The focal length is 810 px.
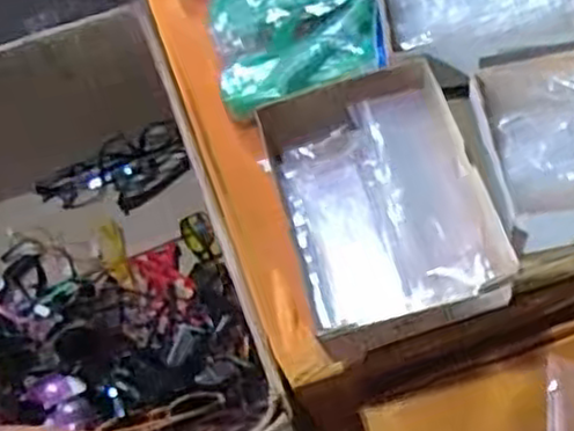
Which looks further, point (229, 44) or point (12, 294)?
point (12, 294)

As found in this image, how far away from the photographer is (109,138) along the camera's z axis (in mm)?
1127

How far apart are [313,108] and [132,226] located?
1.509 feet

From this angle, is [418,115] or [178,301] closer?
[418,115]

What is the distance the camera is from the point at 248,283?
0.824 meters

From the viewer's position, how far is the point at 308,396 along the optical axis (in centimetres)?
73.9

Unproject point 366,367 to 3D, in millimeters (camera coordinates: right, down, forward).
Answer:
(74, 140, 739)

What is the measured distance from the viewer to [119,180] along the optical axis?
3.805ft

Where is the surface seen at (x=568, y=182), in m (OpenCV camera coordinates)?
(0.234, -0.027, 0.648)

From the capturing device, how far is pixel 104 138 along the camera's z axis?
3.689ft

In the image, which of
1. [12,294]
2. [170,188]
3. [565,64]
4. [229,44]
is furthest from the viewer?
[170,188]

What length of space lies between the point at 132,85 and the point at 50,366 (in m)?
0.361

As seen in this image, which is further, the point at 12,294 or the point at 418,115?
the point at 12,294

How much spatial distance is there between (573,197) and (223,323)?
1.399 feet

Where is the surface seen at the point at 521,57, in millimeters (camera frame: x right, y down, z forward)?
(220, -148, 737)

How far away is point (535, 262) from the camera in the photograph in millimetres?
706

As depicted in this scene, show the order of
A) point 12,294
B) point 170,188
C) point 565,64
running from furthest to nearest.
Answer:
point 170,188, point 12,294, point 565,64

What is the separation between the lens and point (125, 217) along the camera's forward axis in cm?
112.0

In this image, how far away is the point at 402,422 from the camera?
73.0 cm

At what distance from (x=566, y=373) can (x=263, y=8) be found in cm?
56.2

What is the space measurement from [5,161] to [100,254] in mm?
172

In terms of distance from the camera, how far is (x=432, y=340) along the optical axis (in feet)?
2.446

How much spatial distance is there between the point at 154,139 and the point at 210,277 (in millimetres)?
253
